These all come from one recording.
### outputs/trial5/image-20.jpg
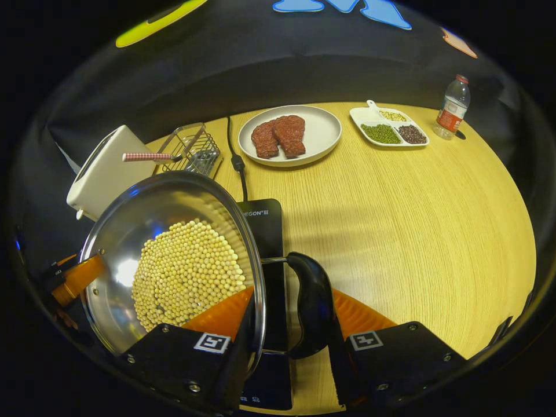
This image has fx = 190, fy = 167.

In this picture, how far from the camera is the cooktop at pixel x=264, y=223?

19.1 cm

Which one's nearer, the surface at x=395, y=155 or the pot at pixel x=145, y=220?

the pot at pixel x=145, y=220

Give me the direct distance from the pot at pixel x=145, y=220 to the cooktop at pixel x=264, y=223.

16.1 cm

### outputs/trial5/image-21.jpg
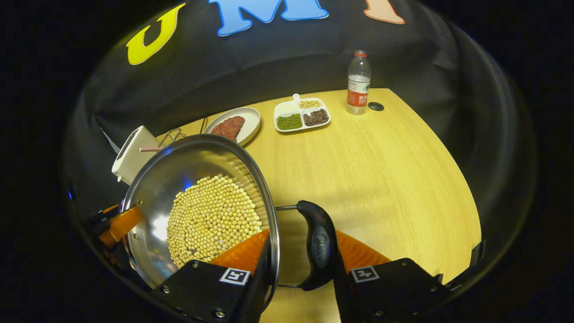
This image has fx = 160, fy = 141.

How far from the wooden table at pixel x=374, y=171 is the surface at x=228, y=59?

54.8 cm

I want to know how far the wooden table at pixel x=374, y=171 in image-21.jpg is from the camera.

28.5 cm

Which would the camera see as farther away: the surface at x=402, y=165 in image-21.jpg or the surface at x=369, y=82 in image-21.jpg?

the surface at x=369, y=82 in image-21.jpg

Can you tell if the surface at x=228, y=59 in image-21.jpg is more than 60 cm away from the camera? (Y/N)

N

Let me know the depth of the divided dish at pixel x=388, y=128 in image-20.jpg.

30.4 cm

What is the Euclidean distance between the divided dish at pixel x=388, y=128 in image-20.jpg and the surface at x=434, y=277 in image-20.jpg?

32.5 cm

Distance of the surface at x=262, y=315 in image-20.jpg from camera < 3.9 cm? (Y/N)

N

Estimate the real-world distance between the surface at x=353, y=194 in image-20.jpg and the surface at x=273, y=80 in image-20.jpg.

36.4 cm

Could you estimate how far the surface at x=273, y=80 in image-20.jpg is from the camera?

34.9 cm

